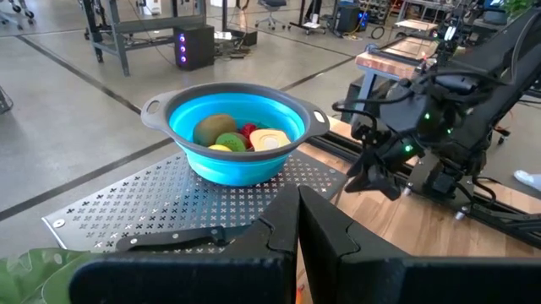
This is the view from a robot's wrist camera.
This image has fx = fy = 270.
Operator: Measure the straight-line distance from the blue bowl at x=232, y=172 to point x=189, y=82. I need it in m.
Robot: roughly 2.953m
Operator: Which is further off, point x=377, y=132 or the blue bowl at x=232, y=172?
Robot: I think point x=377, y=132.
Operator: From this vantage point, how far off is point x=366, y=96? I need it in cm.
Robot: Approximately 168.4cm.
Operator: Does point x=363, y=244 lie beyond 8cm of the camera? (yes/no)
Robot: No
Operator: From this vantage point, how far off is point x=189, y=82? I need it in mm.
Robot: It's roughly 3031mm from the lens.
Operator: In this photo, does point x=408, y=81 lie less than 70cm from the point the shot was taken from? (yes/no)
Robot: Yes
